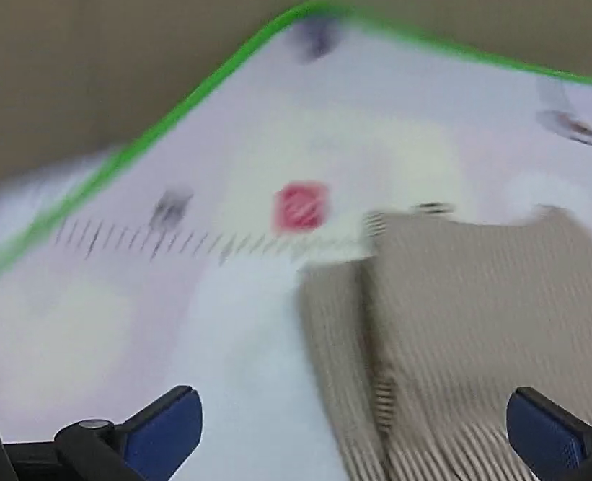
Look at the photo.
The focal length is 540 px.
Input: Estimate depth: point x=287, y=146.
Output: 45.2cm
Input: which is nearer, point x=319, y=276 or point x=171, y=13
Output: point x=319, y=276
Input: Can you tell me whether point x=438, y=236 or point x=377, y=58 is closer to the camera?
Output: point x=438, y=236
